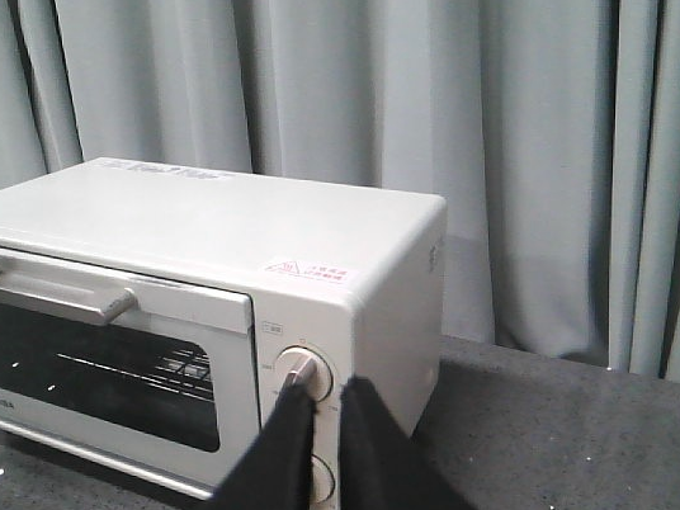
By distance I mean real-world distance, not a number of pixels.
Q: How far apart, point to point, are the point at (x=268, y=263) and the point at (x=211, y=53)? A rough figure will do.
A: 41cm
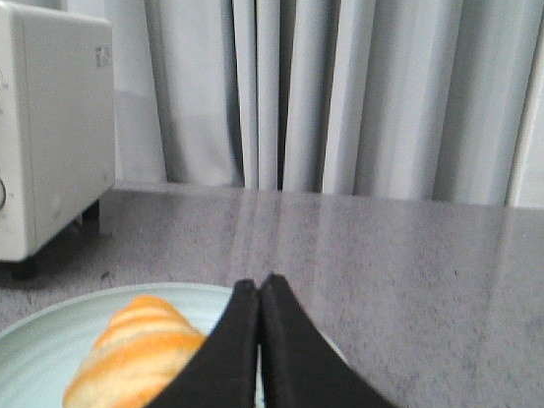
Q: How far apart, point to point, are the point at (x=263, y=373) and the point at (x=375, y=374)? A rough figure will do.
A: 23cm
